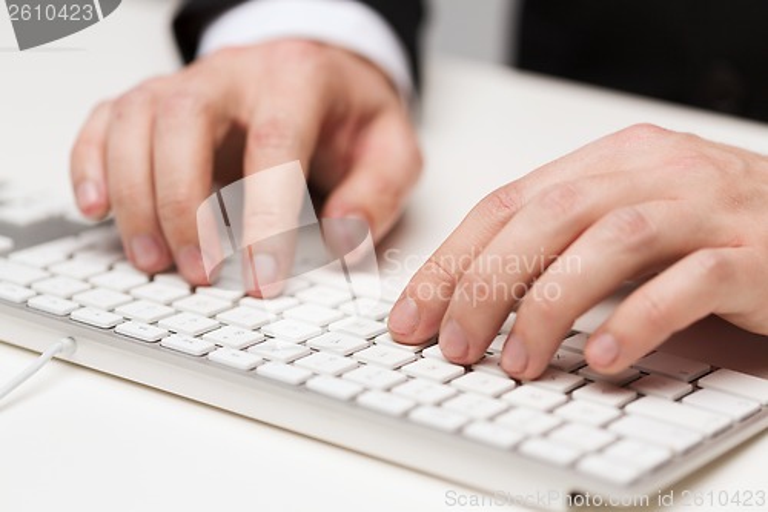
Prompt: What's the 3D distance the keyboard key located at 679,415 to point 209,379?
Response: 5.2 inches

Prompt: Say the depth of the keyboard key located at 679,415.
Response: 17.4 inches

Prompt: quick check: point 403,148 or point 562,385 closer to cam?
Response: point 562,385

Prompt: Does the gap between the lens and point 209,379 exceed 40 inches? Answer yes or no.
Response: no

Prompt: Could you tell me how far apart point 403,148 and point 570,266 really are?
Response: 8.2 inches

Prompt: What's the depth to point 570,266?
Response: 18.3 inches

